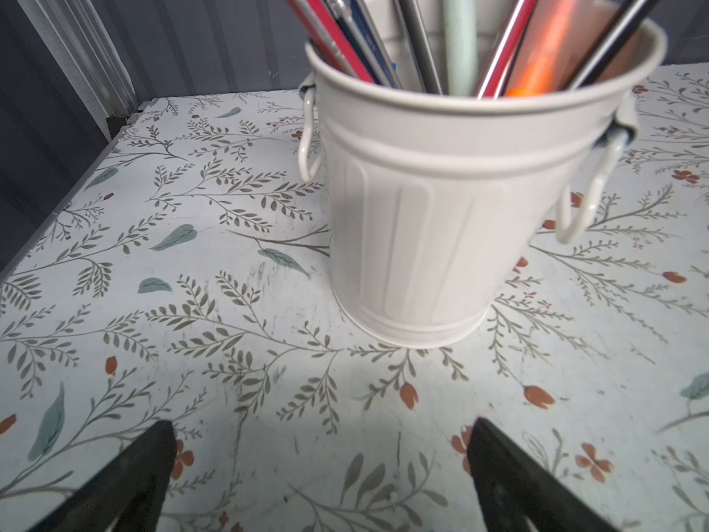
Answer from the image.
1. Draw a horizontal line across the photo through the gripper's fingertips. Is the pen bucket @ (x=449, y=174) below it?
No.
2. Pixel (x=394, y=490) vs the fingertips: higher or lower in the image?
Lower.
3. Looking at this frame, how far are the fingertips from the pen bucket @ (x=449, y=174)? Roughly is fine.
About 8 centimeters.
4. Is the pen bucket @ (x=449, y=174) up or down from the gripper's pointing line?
Up.
